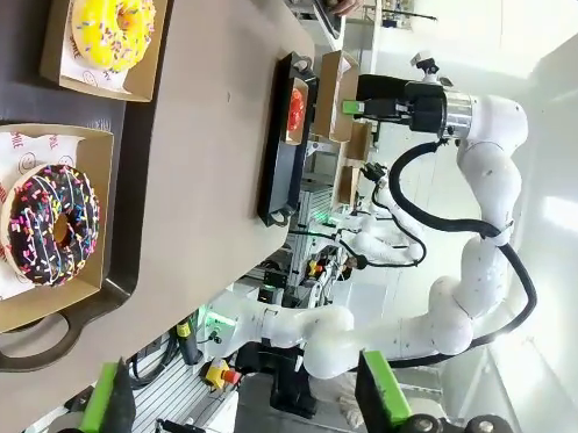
camera proximity the dark sprinkled donut seen at (51, 226) vs the spot at (243, 240): the dark sprinkled donut seen at (51, 226)
spatial distance the spot at (2, 117) to the dark sprinkled donut seen at (51, 226): 9 centimeters
the spot at (273, 96) vs the spot at (2, 117) closest: the spot at (2, 117)
distance from the spot at (214, 208) to the spot at (243, 240): 20 centimeters
